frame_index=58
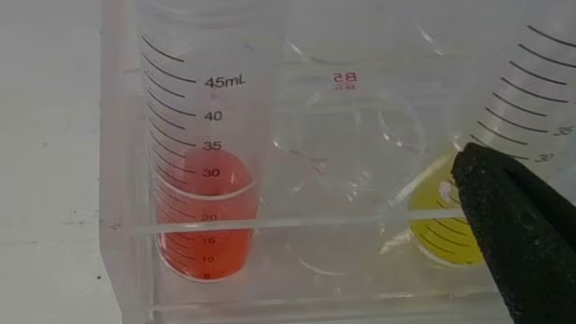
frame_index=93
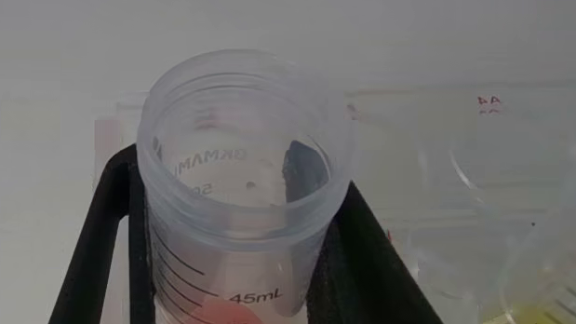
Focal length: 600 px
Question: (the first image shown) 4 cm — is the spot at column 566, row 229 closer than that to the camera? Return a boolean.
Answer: false

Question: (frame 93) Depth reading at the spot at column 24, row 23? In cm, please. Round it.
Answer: ~26 cm

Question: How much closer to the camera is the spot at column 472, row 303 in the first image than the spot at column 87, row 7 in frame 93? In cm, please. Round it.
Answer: 5 cm

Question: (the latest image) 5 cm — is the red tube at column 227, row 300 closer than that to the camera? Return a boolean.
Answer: false

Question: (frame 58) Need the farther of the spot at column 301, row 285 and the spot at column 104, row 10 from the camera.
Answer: the spot at column 104, row 10

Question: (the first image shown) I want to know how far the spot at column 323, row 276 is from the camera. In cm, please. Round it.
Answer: ~21 cm

